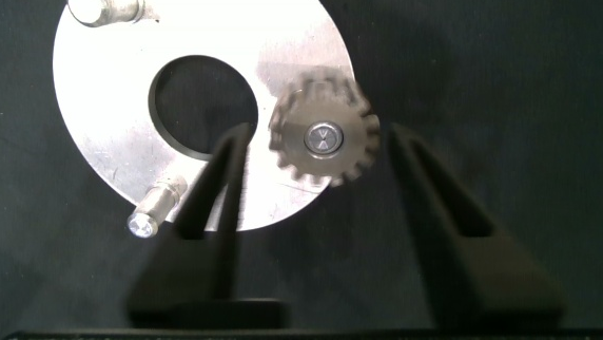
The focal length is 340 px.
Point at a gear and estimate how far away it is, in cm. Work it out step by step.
Pixel: (323, 125)
Opposite edges: (272, 115), (378, 136)
Apparent span = √((378 − 272)² + (136 − 115)²) = 108 px
Actual span ≈ 3.7 cm
Distance = focal length × actual span ÷ apparent span = 340 × 3.7 ÷ 108 = 11.6 cm
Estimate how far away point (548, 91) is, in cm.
14.7
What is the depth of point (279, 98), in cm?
13.5
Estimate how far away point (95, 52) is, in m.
0.147
